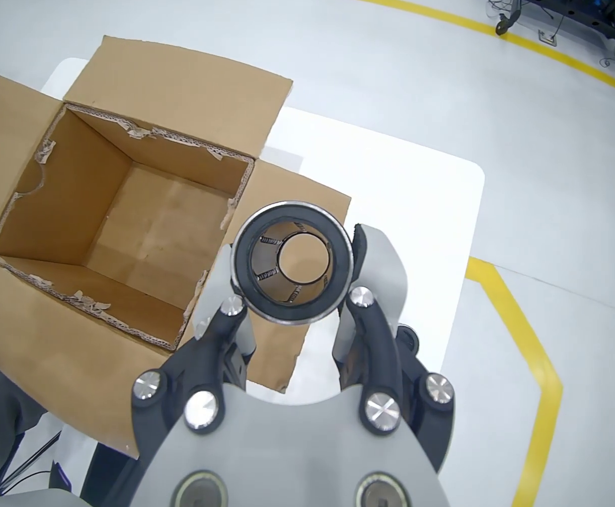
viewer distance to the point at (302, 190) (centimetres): 27.3
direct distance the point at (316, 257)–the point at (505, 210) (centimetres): 118.1
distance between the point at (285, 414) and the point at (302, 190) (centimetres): 24.1
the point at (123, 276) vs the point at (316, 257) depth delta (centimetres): 14.3
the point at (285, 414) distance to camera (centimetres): 6.0
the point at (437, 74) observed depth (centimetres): 116.1
